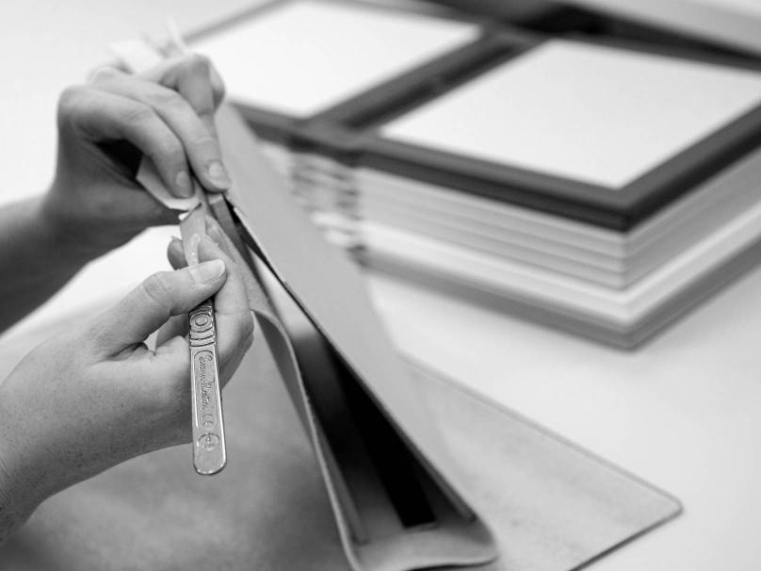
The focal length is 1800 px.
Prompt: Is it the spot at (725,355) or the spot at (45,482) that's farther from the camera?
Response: The spot at (725,355).

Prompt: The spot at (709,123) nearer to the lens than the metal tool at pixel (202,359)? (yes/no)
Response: No.

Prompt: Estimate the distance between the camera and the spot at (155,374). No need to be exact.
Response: 0.83 meters.

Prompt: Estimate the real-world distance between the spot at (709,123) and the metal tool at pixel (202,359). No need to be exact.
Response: 0.51 meters.

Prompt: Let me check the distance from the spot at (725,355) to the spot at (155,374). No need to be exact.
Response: 0.42 meters.

